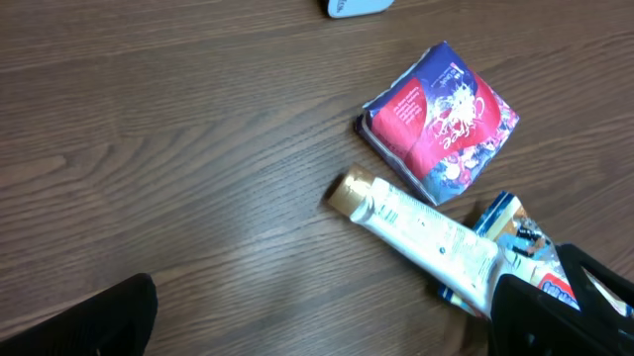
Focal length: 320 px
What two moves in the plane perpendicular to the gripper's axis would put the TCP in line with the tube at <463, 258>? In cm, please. To center the tube at <463, 258> on the tool axis, the gripper moves 13.4 cm right and 12.4 cm down.
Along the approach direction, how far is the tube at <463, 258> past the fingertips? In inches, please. In the gripper's forward direction, the gap from the tips to the tube at <463, 258> measures 6.4 in.
